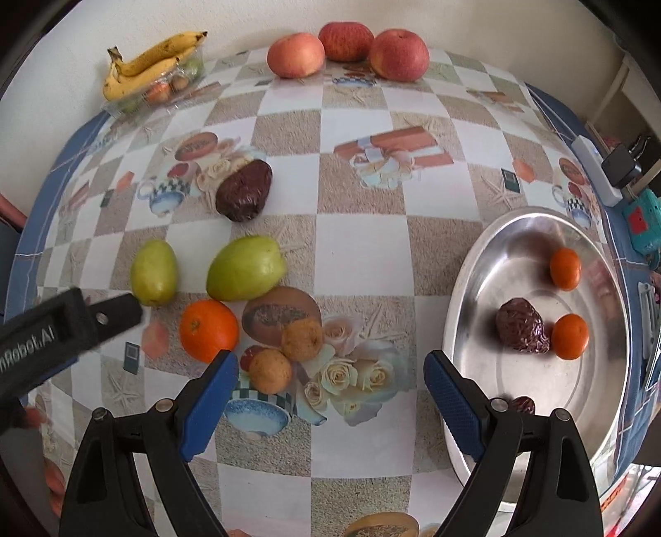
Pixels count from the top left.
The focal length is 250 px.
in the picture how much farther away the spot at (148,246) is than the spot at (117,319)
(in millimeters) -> Around 56 mm, I think.
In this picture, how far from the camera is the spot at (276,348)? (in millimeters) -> The camera is 151 mm from the spot at (276,348).
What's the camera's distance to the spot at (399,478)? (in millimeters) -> About 122 mm.
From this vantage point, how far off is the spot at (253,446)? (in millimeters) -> Close to 132 mm.
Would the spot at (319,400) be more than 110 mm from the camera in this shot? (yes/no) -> yes
